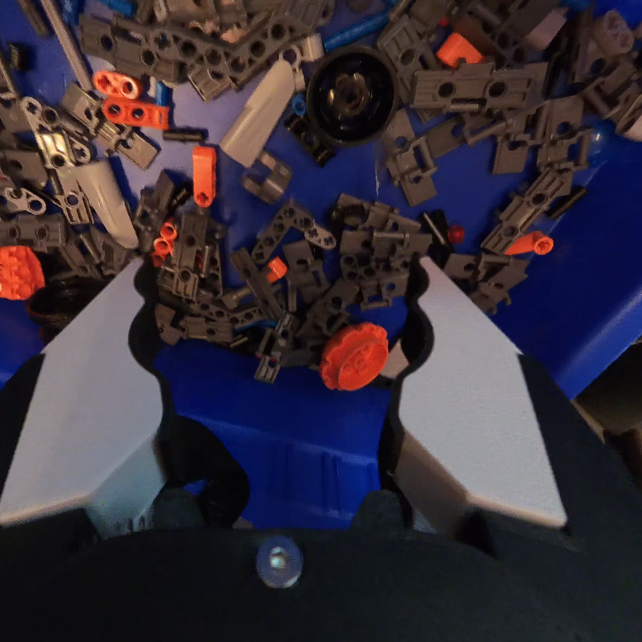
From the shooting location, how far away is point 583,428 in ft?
0.254

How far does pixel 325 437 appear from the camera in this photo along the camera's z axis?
0.192 meters

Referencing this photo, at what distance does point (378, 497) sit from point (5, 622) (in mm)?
49

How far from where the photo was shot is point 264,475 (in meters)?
0.168

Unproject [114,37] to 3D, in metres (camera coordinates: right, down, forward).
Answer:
(-0.071, -0.096, 0.117)

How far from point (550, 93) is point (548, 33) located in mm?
21

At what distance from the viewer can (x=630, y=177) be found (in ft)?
0.492

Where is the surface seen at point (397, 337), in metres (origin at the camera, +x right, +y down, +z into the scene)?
(0.038, 0.008, 0.209)

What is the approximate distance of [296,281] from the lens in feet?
0.585

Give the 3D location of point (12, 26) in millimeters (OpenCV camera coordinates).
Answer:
(-110, -105, 118)

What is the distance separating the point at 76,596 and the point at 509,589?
5.2cm

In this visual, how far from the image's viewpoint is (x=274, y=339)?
19.8 centimetres

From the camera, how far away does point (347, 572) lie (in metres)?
0.051

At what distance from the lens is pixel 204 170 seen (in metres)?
0.144

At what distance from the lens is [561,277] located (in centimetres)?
17.0
